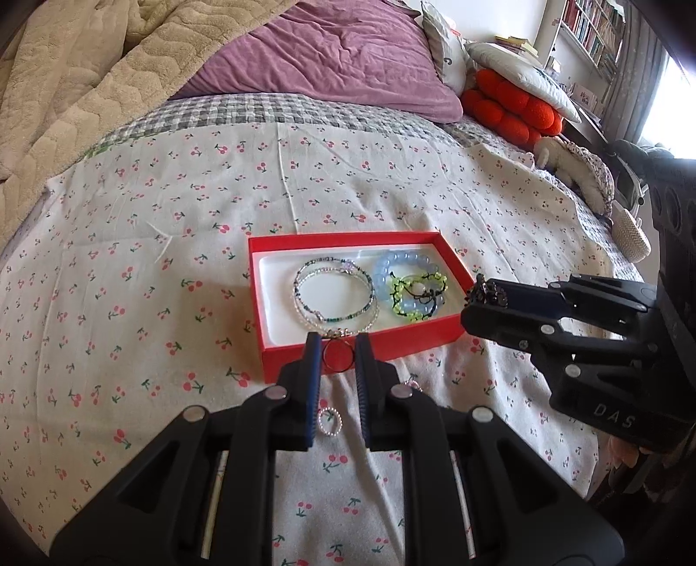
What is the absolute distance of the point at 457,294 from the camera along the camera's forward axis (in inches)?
8.56

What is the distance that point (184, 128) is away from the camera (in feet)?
1.011

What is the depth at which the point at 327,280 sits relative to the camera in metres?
0.203

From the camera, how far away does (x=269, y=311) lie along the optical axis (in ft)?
0.568

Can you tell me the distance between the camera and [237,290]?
0.220 m

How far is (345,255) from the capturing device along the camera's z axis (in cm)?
22.0

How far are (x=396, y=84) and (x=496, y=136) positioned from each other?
1.261 ft

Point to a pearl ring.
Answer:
(329, 421)

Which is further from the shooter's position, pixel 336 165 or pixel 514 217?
pixel 514 217

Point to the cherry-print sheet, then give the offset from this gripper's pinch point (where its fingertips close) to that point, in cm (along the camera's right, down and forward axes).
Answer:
[131,305], offset (-17.4, -0.8, 4.7)

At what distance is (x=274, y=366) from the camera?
0.507 feet

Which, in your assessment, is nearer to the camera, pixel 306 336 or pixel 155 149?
pixel 306 336

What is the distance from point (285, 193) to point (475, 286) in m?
0.244

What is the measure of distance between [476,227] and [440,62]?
0.643 meters

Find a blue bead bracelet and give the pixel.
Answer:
[405,266]

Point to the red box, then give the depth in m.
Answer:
(344, 237), 0.215 m

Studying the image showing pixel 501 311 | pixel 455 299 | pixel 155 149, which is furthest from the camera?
pixel 155 149

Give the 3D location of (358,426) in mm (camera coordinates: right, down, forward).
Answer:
(16, 109, 170)

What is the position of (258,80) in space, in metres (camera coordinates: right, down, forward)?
(-0.167, -0.414, 0.446)

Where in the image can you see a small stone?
(337, 333)

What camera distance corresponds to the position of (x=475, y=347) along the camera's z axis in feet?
0.714

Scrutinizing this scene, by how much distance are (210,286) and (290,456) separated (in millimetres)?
146
